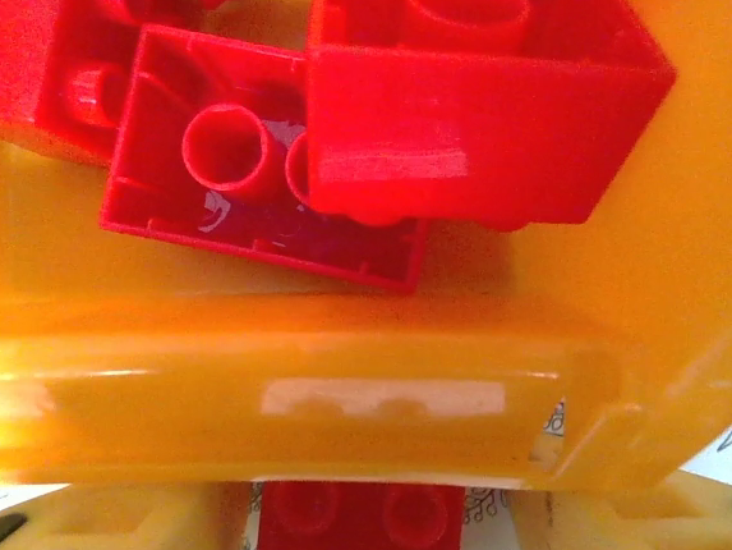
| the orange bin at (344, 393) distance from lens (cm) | 5.4 |
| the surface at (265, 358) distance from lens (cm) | 5.2 |
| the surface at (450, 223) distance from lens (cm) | 9.4 |
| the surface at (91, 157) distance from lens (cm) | 8.7 |
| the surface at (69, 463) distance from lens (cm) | 5.8 |
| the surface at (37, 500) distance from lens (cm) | 6.8 |
